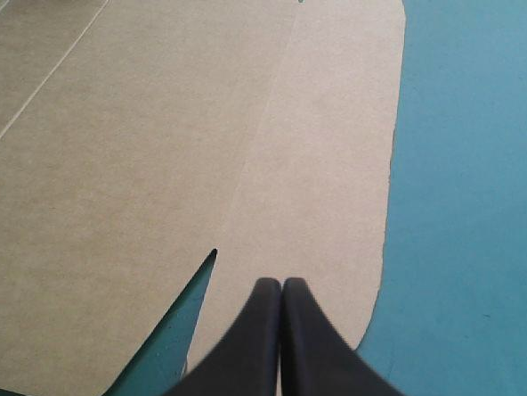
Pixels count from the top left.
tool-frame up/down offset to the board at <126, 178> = down 2.1 centimetres
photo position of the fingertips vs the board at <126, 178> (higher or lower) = lower
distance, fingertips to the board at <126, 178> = 20.1 centimetres
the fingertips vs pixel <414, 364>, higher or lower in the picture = higher
